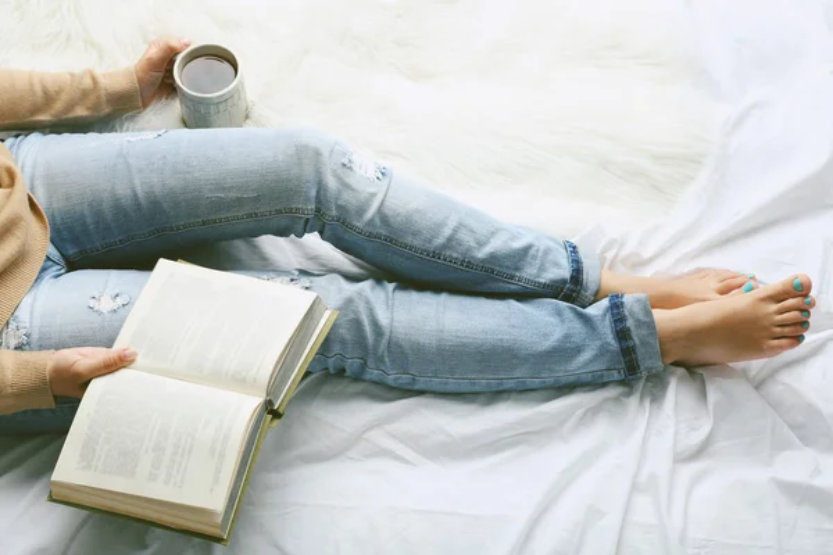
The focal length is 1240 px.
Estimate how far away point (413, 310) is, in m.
1.387
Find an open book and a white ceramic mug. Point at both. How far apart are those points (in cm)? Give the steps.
Open book: pixel (189, 398), depth: about 123.7 cm
White ceramic mug: pixel (211, 103), depth: about 151.6 cm
Gap across the image: about 33.5 cm
Depth gap = 151.6 - 123.7 = 27.9 cm
Distance = sqrt(gap across the image^2 + depth gap^2) = sqrt(33.5^2 + 27.9^2) = 43.6 cm
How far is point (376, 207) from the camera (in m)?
1.403
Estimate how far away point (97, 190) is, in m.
1.380
